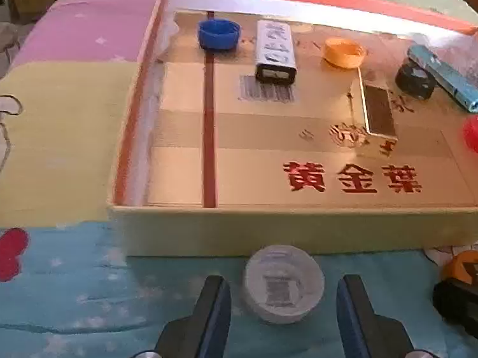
Would a 80 mm slot accommodate the white cap widthwise? (Y/N)
Y
